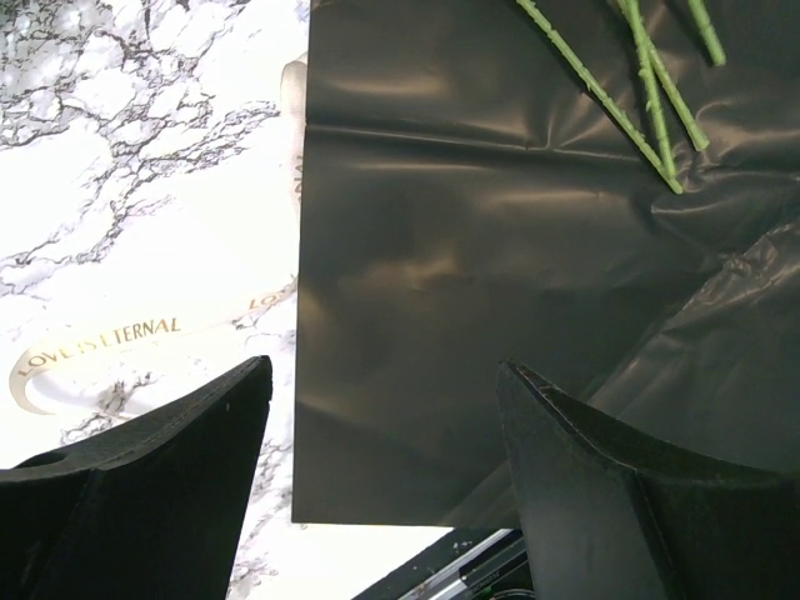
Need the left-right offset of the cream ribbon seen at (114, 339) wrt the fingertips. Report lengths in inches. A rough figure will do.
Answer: left 7
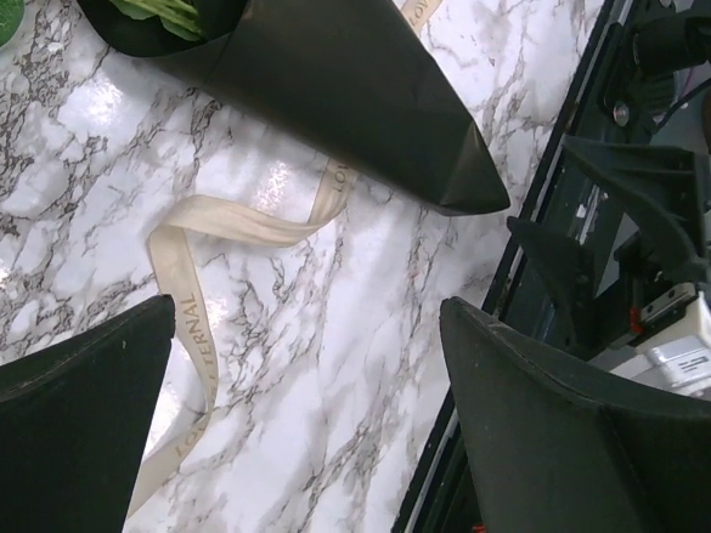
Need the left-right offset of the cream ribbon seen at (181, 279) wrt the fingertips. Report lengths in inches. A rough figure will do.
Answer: left 3
